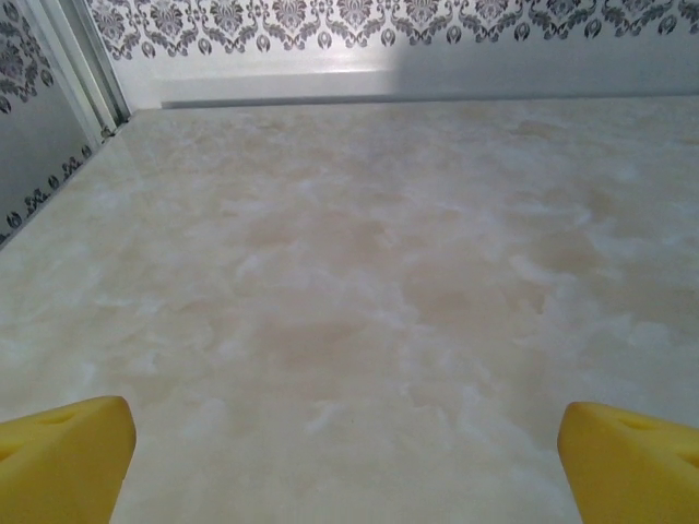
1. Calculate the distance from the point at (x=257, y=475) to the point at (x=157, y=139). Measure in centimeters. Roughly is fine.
around 32 centimetres
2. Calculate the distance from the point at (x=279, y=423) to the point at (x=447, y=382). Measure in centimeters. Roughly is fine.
around 7 centimetres
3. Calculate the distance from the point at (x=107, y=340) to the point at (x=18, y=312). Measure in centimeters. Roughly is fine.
around 7 centimetres
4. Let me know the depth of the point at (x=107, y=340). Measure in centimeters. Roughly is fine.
around 22 centimetres
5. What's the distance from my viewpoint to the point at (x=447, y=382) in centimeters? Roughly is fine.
around 19 centimetres
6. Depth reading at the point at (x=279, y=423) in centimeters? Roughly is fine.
around 18 centimetres
